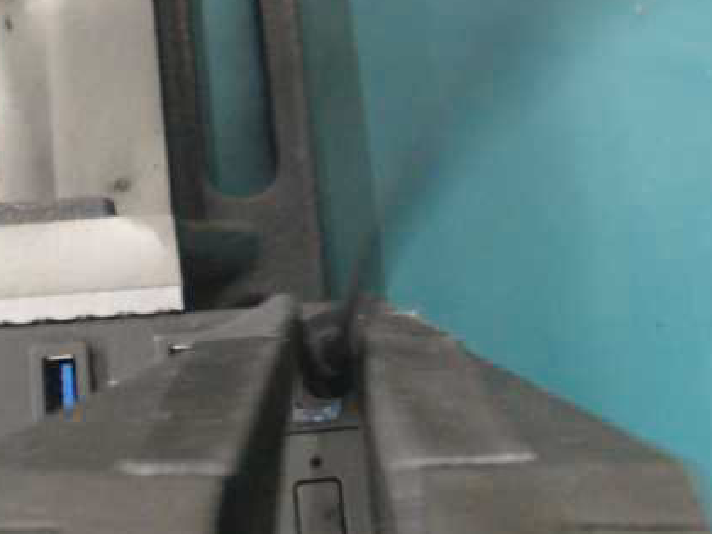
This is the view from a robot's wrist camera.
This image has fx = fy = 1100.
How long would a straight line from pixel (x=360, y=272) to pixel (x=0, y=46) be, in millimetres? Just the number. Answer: 89
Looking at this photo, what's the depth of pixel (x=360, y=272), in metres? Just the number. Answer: 0.249
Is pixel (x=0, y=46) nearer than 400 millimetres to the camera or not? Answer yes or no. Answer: yes
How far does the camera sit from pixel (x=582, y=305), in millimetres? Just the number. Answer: 256
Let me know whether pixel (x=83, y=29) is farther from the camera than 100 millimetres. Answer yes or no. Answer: yes
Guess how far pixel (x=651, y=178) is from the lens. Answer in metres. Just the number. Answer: 0.265
